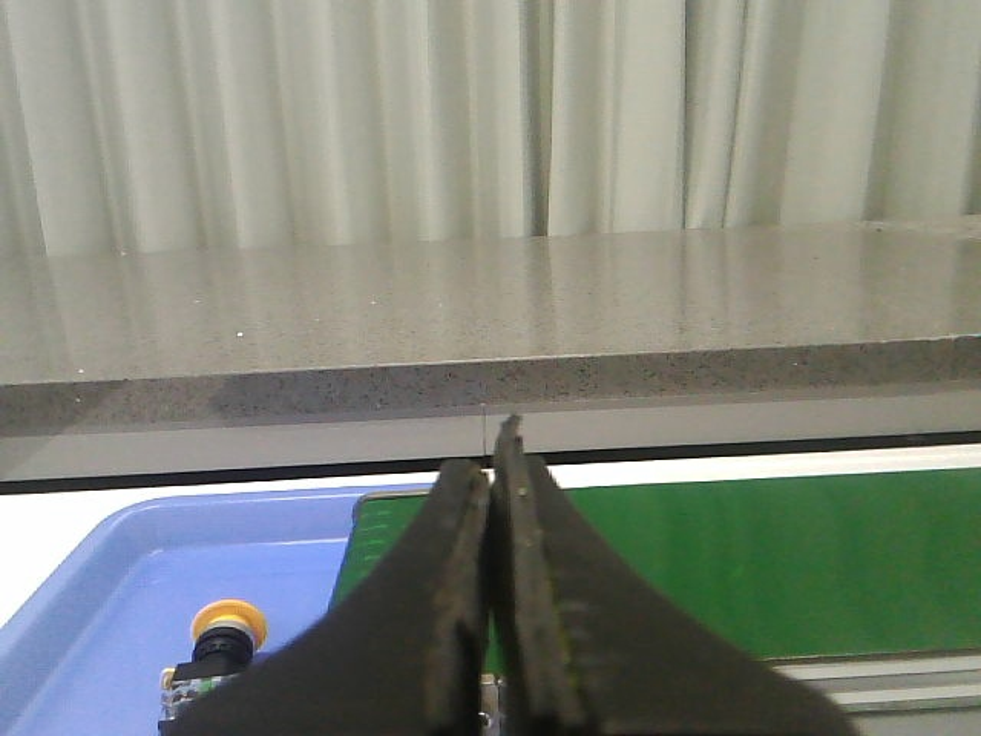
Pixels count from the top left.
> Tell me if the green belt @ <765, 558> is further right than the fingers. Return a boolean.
true
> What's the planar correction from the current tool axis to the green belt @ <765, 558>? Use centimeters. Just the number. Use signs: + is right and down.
13.5, 15.6
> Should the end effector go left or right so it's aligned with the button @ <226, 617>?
left
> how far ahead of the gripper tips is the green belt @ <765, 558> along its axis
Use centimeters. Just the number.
20.6
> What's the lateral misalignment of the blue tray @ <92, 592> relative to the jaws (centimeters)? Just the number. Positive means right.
-23.5
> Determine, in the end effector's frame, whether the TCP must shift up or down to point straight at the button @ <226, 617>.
down
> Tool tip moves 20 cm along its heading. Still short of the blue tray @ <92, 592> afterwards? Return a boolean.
true
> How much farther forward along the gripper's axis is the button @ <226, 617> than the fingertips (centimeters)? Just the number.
22.6
